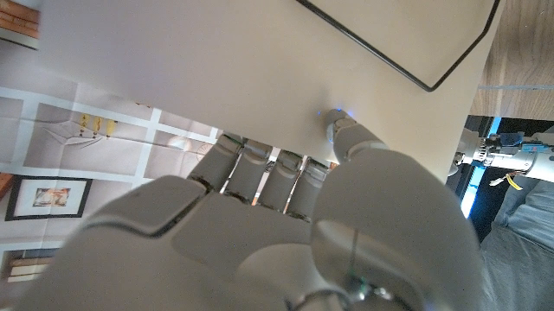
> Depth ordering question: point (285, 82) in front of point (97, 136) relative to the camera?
Yes.
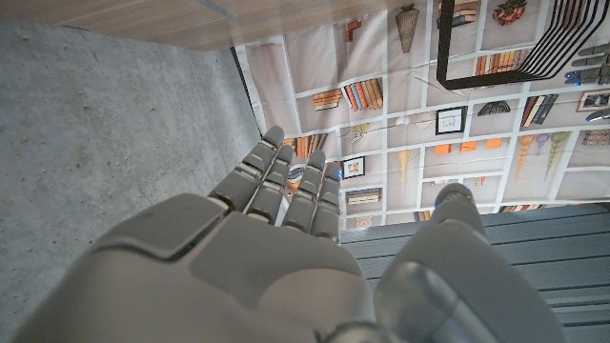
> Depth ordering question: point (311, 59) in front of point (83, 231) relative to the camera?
No.
